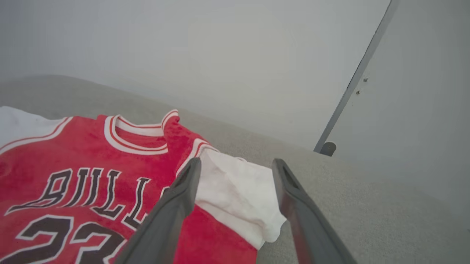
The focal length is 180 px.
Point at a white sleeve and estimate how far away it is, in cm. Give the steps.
Pixel: (235, 195)
Edge pixels: (220, 221), (261, 166)
Size in the image = √((261 - 220)² + (221 - 166)²) = 69 px
Real size ≈ 7.6 cm
Depth = focal length × real size / size in the image = 180 × 7.6 / 69 = 19.8 cm
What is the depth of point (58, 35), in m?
0.710
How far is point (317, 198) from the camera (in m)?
0.255
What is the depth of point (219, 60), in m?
0.546
